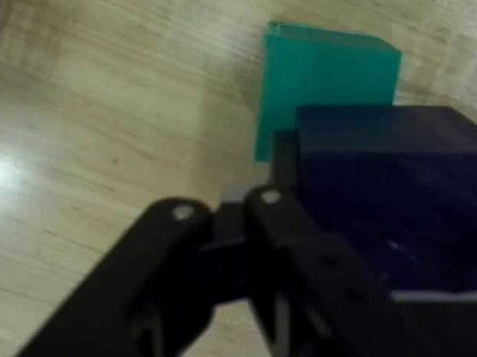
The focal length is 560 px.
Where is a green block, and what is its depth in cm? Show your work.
Location: (328, 73)
Opposite edges: (261, 91), (392, 102)
Span in pixels = √((392 − 261)² + (102 − 91)²) = 131 px
Actual span ≈ 4.3 cm
Depth = focal length × actual span / span in pixels = 560 × 4.3 / 131 = 18.4 cm
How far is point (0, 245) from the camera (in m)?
0.245
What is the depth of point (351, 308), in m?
0.083
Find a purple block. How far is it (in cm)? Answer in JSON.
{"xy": [407, 217], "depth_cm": 13.1}
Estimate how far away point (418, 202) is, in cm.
13.0
